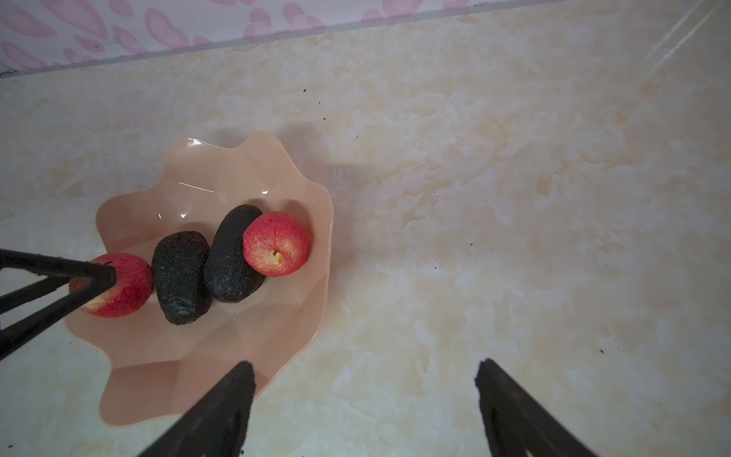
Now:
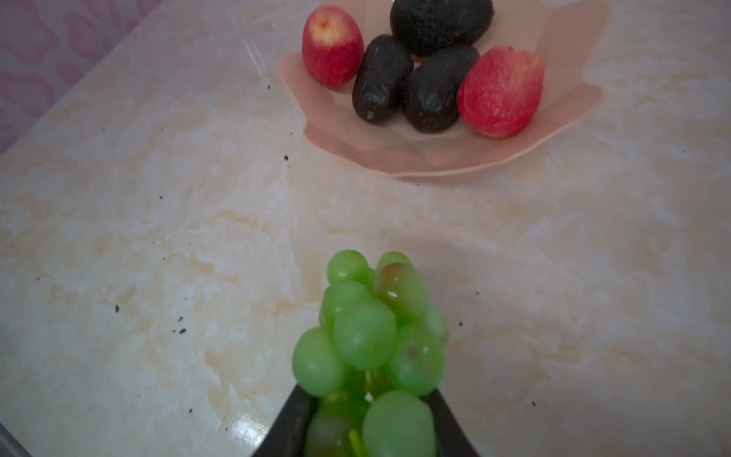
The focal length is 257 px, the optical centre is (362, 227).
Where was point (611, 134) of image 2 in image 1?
[386, 262]
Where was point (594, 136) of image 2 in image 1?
[375, 267]
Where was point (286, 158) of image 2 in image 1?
hidden
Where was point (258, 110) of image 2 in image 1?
hidden
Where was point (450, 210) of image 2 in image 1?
[275, 379]
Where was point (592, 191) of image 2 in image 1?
[376, 327]
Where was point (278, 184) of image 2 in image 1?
hidden
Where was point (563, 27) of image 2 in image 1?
[314, 204]
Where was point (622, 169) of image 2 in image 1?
[395, 298]
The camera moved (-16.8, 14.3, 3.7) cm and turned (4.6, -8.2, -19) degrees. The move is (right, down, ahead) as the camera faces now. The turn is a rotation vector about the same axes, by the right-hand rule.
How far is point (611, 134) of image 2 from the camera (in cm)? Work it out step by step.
Match in image 1: (386, 262)
Lens distortion: small
Without the rotation = (386, 262) rotated by (-4.6, 8.2, 19) degrees = (407, 296)
Parallax in x = 407 - 611 = -204 px
Pixels from centre = 407 - 362 = 45 px
Depth = (focal length * move right - pixels from centre * move ahead) / parallax = (257 * (-16.8) - 45 * 3.7) / (-204) = (-4317.6 - 166.5) / (-204) = -4484.1 / (-204) = 22.0 cm
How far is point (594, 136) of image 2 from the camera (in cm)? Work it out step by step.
Match in image 1: (375, 267)
Lens distortion: small
Without the rotation = (375, 267) rotated by (-4.6, 8.2, 19) degrees = (394, 297)
Parallax in x = 394 - 594 = -200 px
Pixels from centre = 394 - 362 = 32 px
Depth = (focal length * move right - pixels from centre * move ahead) / parallax = (257 * (-16.8) - 32 * 3.7) / (-200) = (-4317.6 - 118.4) / (-200) = -4436 / (-200) = 22.2 cm
